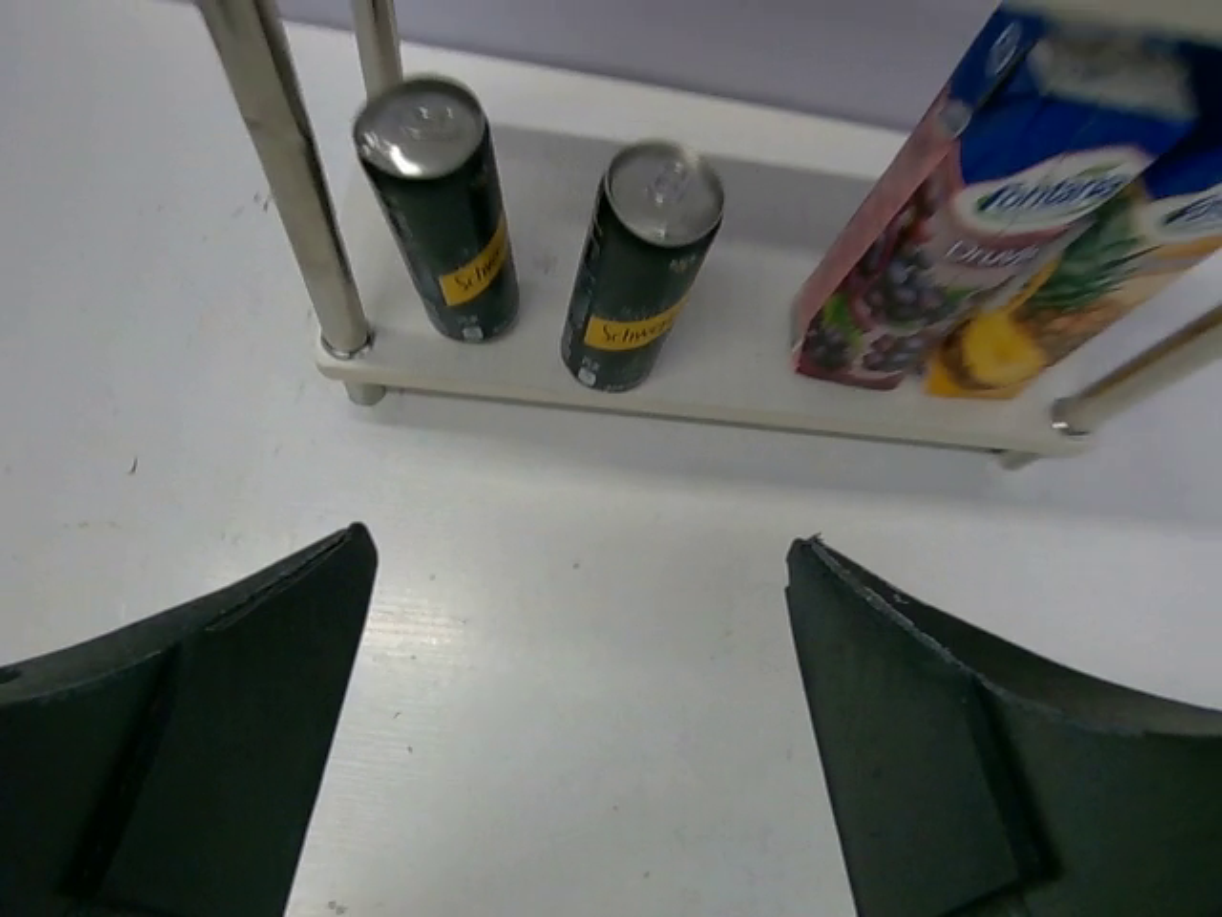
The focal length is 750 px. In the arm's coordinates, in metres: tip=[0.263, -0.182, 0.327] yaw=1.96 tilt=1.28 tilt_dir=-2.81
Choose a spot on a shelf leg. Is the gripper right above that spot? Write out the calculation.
Shelf leg: at (243, 27)
Going straight down, the gripper lands at: (500, 698)
Gap right in the image ~ -0.109 m
Gap up in the image ~ 0.179 m
Image right, in the arm's axes = (cos(yaw), sin(yaw)) = (cos(1.96), sin(1.96)) = (-0.379, 0.925)
Image up, in the arm's axes = (-sin(yaw), cos(yaw)) = (-0.925, -0.379)
Move = gap right * image right + gap up * image up = -0.109 * (-0.379, 0.925) + 0.179 * (-0.925, -0.379) = (-0.124, -0.169) m
Goal = tip + move = (0.263, -0.182) + (-0.124, -0.169) = (0.139, -0.351) m
Distance to move = sqrt((-0.124)**2 + (-0.169)**2) = 0.210 m
Lined up (within 0.02 m)? 0.210 >= 0.02, so no
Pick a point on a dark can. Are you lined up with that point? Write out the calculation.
Dark can: at (422, 134)
Going straight down, the gripper lands at: (500, 698)
Gap right in the image ~ -0.058 m
Gap up in the image ~ 0.204 m
Image right, in the arm's axes = (cos(yaw), sin(yaw)) = (cos(1.96), sin(1.96)) = (-0.379, 0.925)
Image up, in the arm's axes = (-sin(yaw), cos(yaw)) = (-0.925, -0.379)
Move = gap right * image right + gap up * image up = -0.058 * (-0.379, 0.925) + 0.204 * (-0.925, -0.379) = (-0.167, -0.131) m
Goal = tip + move = (0.263, -0.182) + (-0.167, -0.131) = (0.096, -0.313) m
Distance to move = sqrt((-0.167)**2 + (-0.131)**2) = 0.212 m
Lined up (within 0.02 m)? 0.212 >= 0.02, so no
